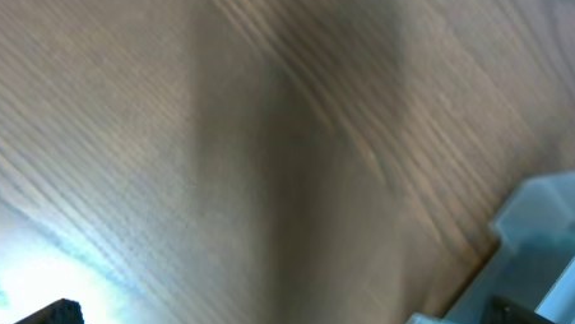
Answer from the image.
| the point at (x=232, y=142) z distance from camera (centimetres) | 30 |
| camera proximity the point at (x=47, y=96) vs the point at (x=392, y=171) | point at (x=47, y=96) |
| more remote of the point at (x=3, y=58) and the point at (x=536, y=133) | point at (x=536, y=133) |
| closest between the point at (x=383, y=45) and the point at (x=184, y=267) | point at (x=184, y=267) |
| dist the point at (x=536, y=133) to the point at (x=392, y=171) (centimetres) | 15 |
